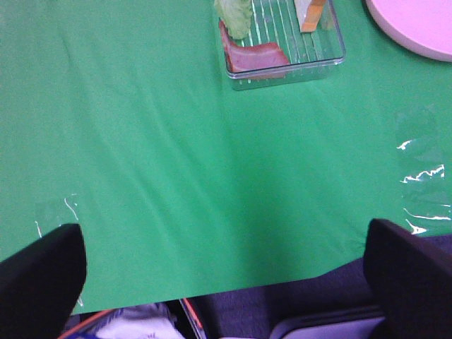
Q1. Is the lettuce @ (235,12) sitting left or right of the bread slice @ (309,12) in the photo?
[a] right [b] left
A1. b

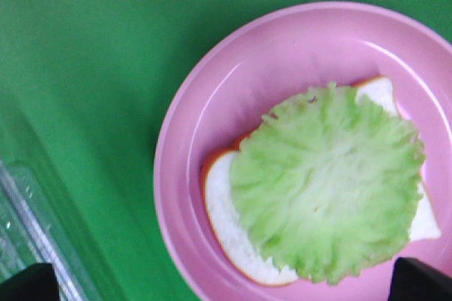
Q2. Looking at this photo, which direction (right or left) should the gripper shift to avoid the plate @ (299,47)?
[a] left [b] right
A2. a

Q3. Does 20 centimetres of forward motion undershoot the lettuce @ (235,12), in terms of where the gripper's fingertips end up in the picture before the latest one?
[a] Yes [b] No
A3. a

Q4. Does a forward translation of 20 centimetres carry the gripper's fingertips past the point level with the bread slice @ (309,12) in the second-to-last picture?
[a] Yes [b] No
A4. b

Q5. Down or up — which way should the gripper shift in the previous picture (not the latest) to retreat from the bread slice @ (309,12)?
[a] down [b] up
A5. a

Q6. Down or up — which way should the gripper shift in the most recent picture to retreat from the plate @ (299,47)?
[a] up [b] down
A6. b

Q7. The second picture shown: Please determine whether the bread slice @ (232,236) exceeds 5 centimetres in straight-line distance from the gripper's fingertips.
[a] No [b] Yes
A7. b

